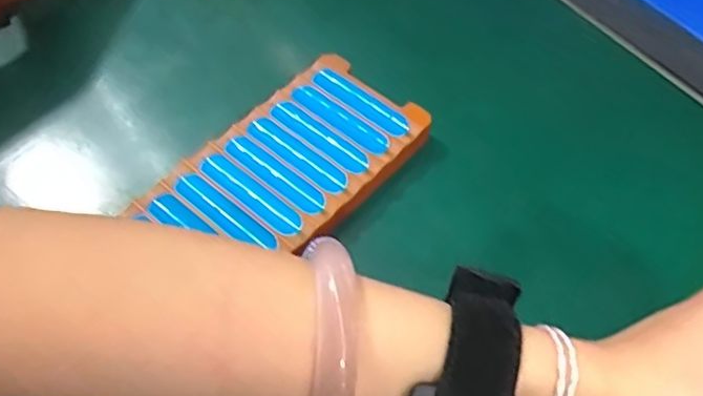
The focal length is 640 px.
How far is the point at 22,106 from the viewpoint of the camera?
360 mm

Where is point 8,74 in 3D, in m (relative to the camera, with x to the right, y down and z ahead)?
(-0.194, -0.070, 0.373)

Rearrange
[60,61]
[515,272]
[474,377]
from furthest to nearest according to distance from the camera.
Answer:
[60,61]
[515,272]
[474,377]

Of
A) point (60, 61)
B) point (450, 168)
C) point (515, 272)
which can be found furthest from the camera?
point (60, 61)

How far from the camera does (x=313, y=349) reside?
185mm

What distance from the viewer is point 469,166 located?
0.335 metres

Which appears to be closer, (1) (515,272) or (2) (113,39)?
(1) (515,272)

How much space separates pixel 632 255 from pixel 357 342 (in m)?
0.180

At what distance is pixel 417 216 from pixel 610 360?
0.485ft

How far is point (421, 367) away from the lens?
184 mm

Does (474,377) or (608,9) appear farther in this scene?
(608,9)

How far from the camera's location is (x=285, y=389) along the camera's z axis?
0.186 m

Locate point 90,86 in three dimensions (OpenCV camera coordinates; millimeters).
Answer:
(-148, -63, 373)

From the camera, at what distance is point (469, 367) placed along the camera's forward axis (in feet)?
0.592

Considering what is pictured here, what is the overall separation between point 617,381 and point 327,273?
0.090 metres

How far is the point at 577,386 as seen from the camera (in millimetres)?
178

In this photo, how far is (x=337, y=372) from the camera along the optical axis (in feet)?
0.595

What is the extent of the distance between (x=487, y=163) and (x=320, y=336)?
0.591 ft

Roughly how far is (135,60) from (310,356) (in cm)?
26.8

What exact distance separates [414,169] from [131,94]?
0.556ft

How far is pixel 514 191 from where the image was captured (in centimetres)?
32.5

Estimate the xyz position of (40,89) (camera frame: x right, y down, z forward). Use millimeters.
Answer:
(-174, -60, 368)
